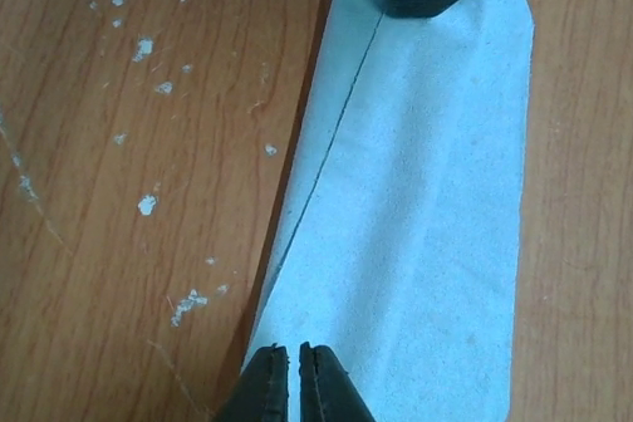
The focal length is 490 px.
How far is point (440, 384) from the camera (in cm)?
12.1
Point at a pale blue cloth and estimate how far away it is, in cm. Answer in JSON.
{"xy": [393, 265], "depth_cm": 12.4}
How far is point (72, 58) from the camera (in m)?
0.124
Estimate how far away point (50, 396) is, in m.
0.108
